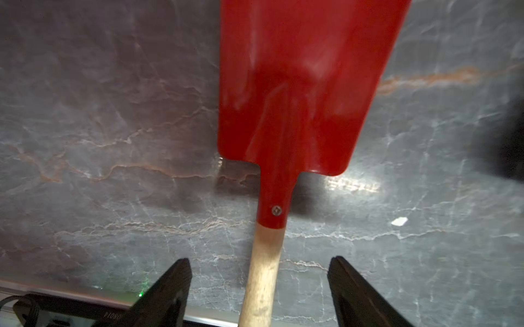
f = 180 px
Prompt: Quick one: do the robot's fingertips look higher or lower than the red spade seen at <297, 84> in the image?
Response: Lower

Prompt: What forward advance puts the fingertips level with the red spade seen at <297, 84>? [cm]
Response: Around 2.5cm

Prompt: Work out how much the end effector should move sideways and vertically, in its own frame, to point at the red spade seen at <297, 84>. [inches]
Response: Right: 0.7in / up: 3.1in

